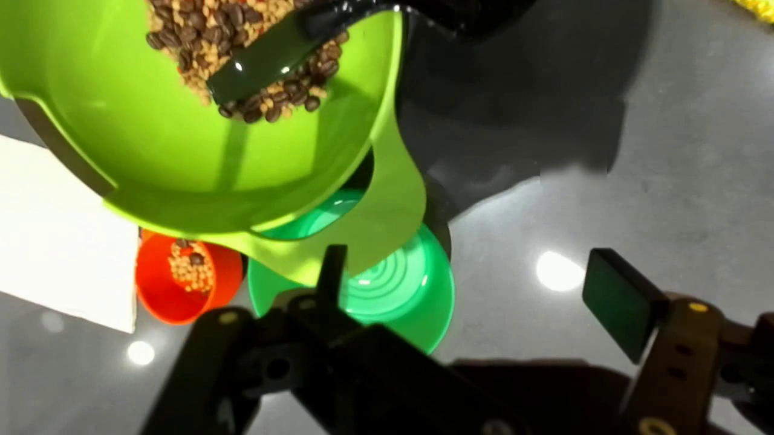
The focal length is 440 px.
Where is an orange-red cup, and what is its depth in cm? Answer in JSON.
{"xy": [158, 296], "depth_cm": 30.3}
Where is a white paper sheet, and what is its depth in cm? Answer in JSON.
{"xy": [66, 229], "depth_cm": 33.1}
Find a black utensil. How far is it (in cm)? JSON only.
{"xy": [259, 67], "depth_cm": 21.1}
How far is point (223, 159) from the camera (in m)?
0.260
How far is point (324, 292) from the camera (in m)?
0.124
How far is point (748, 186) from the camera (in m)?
0.247
